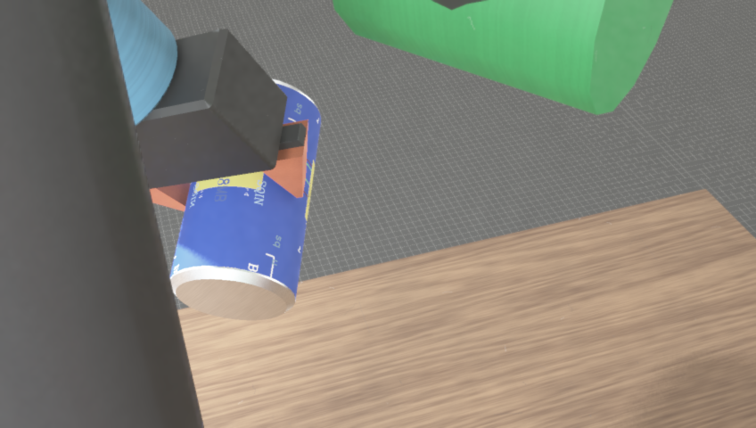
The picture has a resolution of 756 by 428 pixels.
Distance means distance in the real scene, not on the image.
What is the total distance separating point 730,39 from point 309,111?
208.4 centimetres

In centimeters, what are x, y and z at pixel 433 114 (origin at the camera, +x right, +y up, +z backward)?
(13.0, 23.2, -199.4)

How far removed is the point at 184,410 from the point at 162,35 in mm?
211

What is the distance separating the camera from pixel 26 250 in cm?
13.9

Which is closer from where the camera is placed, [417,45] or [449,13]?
[449,13]

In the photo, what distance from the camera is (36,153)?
13.2cm

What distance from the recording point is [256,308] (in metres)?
0.45

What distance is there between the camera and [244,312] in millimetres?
459

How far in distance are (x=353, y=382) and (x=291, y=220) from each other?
0.619 ft

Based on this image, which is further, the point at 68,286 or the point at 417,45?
the point at 417,45

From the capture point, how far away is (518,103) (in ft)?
6.66

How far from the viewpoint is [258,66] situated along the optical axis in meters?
0.40

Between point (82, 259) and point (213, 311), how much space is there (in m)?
0.32

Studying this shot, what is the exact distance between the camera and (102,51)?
140mm

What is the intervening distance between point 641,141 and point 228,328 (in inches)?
58.46

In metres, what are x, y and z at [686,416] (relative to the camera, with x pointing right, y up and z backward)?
(0.207, -0.137, -0.574)

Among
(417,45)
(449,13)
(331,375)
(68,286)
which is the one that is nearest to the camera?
(68,286)

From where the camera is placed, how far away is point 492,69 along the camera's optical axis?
24.5 cm

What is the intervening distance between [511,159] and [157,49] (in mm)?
1553

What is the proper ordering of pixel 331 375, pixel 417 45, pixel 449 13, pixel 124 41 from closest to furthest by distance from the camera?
pixel 449 13 < pixel 417 45 < pixel 124 41 < pixel 331 375

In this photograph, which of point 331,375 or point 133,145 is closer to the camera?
point 133,145

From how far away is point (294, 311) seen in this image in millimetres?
645

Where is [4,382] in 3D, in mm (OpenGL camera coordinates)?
(-67, -30, -153)
